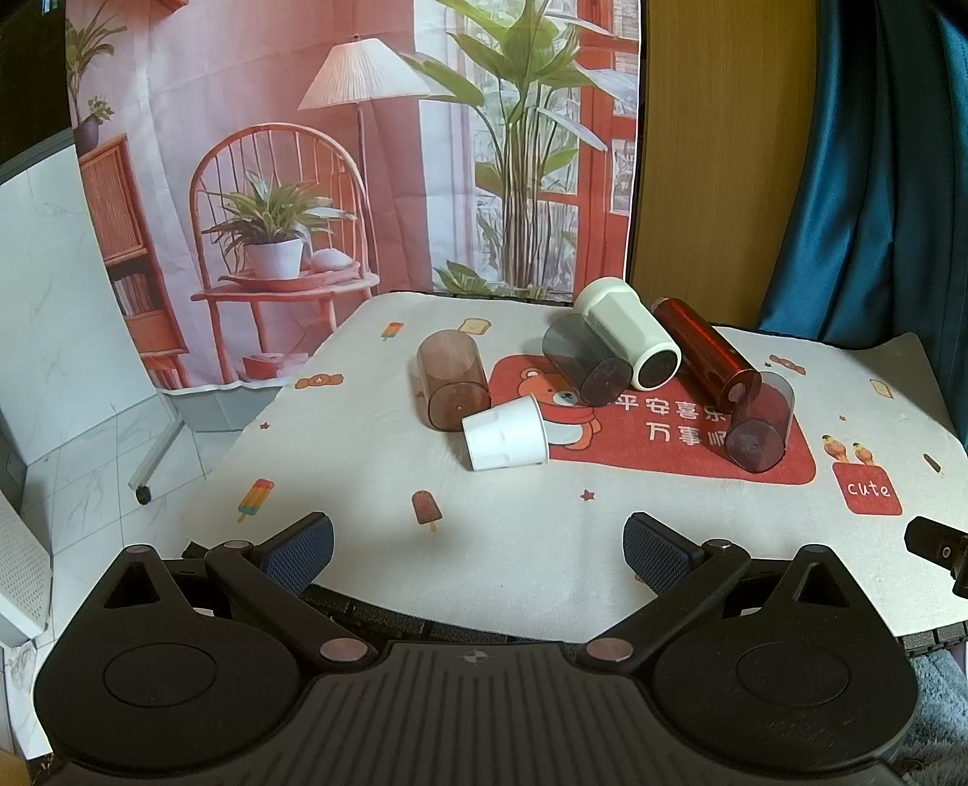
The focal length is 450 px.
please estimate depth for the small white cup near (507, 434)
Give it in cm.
37.5 cm.
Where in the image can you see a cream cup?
(630, 340)
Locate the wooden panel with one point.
(720, 152)
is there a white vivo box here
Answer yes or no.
No
